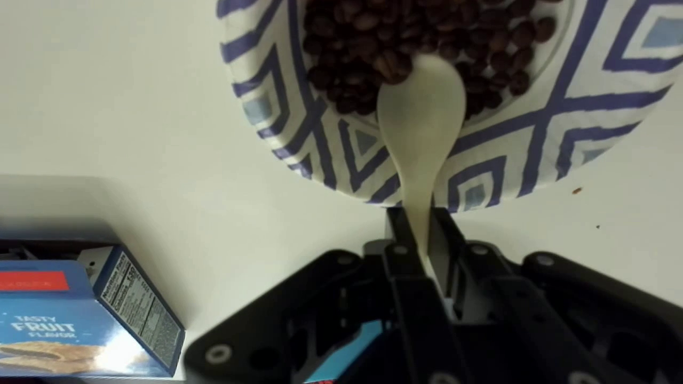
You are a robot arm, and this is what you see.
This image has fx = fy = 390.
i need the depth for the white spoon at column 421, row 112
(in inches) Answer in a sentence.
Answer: From the lens, the white spoon at column 421, row 112 is about 6.2 inches away.
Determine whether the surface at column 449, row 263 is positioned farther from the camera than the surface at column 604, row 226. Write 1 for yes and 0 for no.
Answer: 0
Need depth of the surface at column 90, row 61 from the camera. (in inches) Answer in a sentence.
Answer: The surface at column 90, row 61 appears at a camera distance of 6.3 inches.
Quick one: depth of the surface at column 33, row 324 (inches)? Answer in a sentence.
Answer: The surface at column 33, row 324 lies at roughly 10.1 inches from the camera.
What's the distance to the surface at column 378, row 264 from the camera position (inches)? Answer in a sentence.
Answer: The distance between the camera and the surface at column 378, row 264 comes out to 5.0 inches.
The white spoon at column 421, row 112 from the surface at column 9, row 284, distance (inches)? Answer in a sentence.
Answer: The segment joining the white spoon at column 421, row 112 and the surface at column 9, row 284 has a length of 9.9 inches.
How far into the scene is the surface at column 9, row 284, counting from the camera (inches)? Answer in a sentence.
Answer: The camera is separated from the surface at column 9, row 284 by 8.9 inches.
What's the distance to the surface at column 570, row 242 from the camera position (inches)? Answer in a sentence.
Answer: The distance between the lens and the surface at column 570, row 242 is 10.2 inches.
